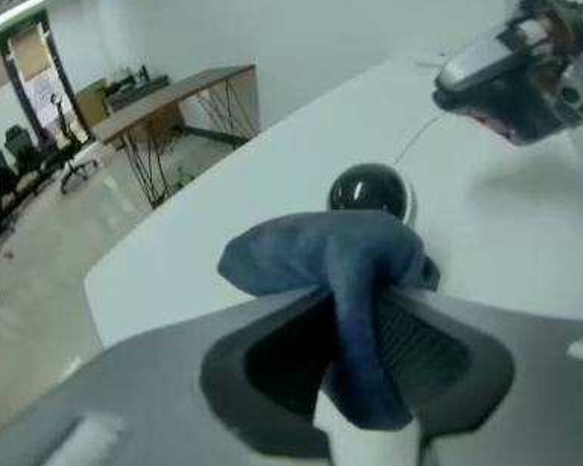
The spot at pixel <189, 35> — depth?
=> 138.0cm.
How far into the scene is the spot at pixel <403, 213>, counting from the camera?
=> 12.1cm.
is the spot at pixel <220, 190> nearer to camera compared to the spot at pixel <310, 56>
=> Yes.
